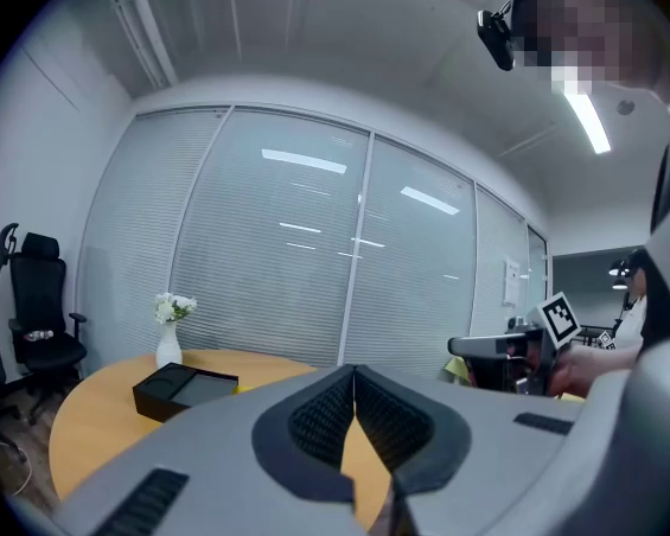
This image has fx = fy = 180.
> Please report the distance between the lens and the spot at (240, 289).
Around 95.8 centimetres.
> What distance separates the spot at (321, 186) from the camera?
Somewhere near 111.6 centimetres.
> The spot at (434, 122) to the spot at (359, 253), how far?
~169.1 centimetres
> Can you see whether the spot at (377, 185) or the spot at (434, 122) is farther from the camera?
The spot at (434, 122) is the farther one.
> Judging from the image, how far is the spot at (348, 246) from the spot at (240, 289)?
Straight line: 69.0 centimetres.
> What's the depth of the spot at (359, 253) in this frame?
Somewhere near 111.0 centimetres.
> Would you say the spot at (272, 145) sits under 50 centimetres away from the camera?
Nope.
